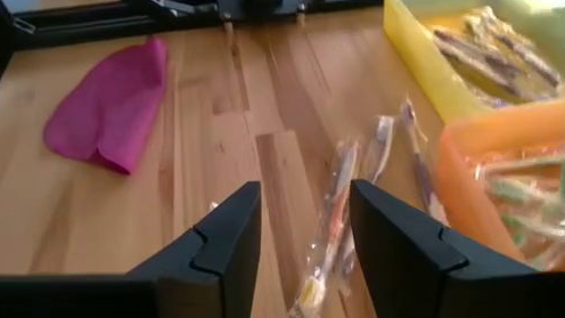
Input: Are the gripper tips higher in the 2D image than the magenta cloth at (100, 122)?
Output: no
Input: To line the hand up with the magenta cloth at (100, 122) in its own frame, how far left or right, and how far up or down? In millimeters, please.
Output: 211 millimeters left and 83 millimeters down
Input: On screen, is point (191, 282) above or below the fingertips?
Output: below
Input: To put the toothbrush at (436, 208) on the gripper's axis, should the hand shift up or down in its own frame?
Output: down
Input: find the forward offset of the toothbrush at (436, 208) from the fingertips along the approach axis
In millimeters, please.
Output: 193 millimeters
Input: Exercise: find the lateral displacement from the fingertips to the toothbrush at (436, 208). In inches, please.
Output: 5.3 inches right
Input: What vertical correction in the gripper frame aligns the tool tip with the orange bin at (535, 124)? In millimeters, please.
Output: 62 millimeters down
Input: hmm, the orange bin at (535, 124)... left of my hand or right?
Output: right
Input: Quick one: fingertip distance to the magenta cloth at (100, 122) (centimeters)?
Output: 37.4 centimeters
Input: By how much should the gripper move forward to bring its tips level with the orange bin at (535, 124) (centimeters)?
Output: 23.2 centimeters
